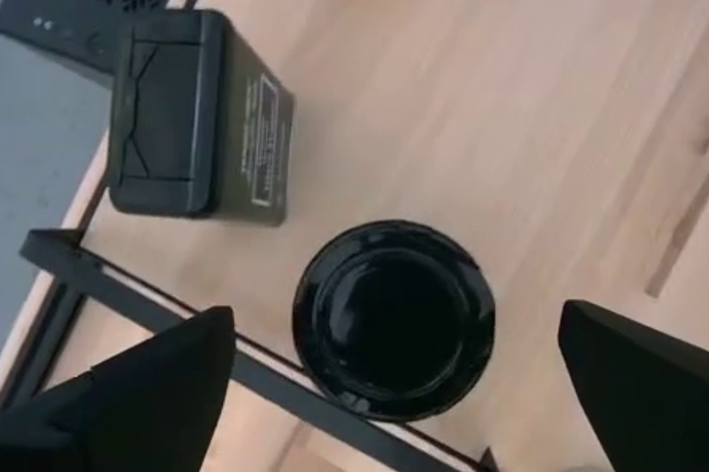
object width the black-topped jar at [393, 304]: 4 cm.
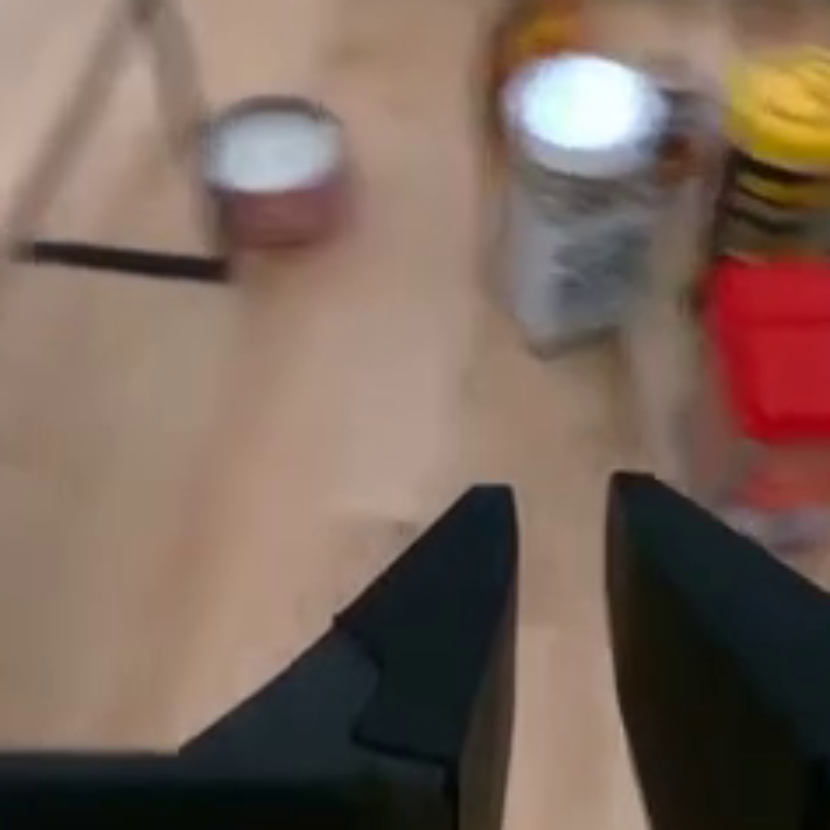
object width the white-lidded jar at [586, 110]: 5 cm.
